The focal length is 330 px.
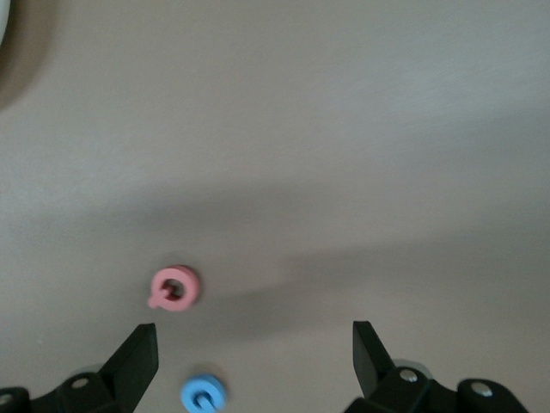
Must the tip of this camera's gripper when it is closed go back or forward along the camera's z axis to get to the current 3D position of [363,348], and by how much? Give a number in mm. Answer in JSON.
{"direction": "back", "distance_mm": 37}

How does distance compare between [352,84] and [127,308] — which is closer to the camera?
[352,84]

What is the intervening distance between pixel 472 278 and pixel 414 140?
10.5 centimetres

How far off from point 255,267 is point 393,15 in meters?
0.191

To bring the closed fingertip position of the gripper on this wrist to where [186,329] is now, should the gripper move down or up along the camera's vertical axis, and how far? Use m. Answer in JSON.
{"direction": "down", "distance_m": 0.033}

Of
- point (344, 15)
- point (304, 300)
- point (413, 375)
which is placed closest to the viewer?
point (413, 375)

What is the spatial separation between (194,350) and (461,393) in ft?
0.670

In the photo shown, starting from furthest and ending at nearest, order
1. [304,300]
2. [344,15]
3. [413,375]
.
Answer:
1. [304,300]
2. [344,15]
3. [413,375]

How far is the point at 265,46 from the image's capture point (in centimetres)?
21.8

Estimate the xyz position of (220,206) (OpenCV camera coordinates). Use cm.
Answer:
(-4.0, -0.1, 23.6)

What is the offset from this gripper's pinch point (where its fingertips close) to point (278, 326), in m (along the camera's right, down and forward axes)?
(0.012, 0.028, 0.082)

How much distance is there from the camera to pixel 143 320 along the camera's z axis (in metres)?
0.253

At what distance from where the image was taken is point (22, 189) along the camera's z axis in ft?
0.798

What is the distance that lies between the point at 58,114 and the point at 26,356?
0.635 ft

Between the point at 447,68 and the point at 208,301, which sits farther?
the point at 208,301

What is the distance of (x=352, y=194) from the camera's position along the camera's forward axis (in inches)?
8.99

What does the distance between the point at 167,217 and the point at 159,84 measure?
0.301ft

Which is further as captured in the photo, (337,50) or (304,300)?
(304,300)

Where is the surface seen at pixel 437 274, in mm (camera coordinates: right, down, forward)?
(113, 47, 233)

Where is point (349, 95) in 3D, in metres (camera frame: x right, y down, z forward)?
(0.048, -0.074, 0.219)

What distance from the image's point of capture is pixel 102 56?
22.5 centimetres

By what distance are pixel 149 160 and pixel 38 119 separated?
0.280 feet

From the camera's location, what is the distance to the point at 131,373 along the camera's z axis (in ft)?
0.402

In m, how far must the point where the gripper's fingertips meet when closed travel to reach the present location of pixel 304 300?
0.084

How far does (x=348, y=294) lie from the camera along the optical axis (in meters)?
0.239

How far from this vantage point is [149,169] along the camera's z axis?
235mm

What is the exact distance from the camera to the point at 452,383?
0.244m
